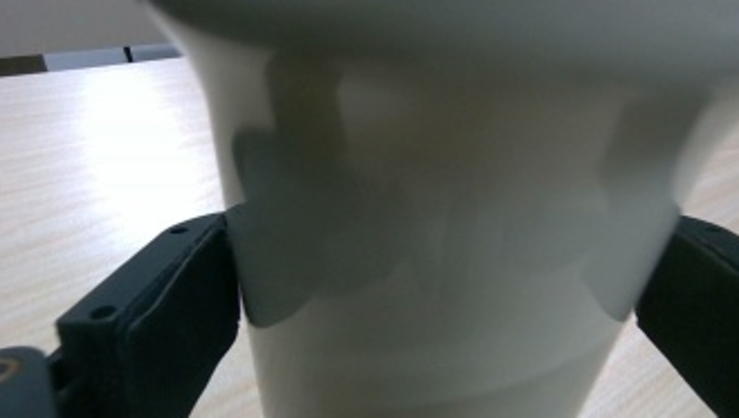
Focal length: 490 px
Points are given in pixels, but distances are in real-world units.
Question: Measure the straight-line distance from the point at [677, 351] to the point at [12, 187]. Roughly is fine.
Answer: ~32 centimetres

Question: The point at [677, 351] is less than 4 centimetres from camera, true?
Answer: nope

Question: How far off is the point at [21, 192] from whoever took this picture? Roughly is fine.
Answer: Estimated at 28 centimetres.

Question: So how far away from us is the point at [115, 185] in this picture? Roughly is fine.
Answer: It's about 29 centimetres away.

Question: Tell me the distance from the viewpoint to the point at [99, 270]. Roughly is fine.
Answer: Somewhere near 23 centimetres.

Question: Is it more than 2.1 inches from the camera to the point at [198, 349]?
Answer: yep

